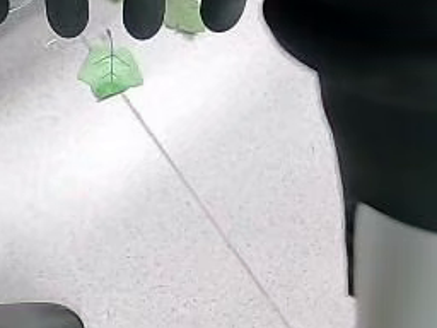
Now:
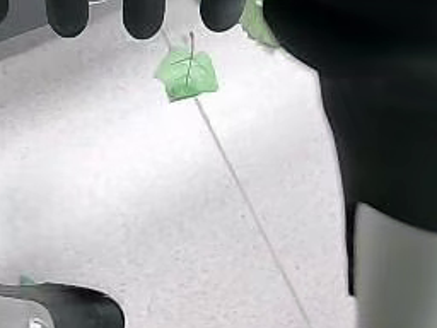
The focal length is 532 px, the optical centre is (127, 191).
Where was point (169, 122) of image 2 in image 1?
[100, 122]
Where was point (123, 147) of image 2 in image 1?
[56, 154]
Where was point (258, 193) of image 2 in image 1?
[199, 179]
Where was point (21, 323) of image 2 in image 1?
out of view
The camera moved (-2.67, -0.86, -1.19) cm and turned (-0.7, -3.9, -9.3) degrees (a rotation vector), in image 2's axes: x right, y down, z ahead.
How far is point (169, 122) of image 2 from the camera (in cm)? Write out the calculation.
Match in image 1: (100, 122)
Lens distortion: small
Without the rotation = (100, 122) rotated by (0.7, 3.9, 9.3) degrees = (148, 115)
Disparity in x = 148 - 169 = -21 px
Pixels from centre = 148 - 127 = 21 px
Depth = (focal length * move right - pixels from centre * move ahead) / disparity = (532 * (-2.67) - 21 * (-1.19)) / (-21) = (-1420.44 - (-24.99)) / (-21) = -1395.45 / (-21) = 66.5 cm
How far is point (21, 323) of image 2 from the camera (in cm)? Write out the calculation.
Match in image 1: out of view, so can't triangulate
Depth by eye ≈ 30.4 cm
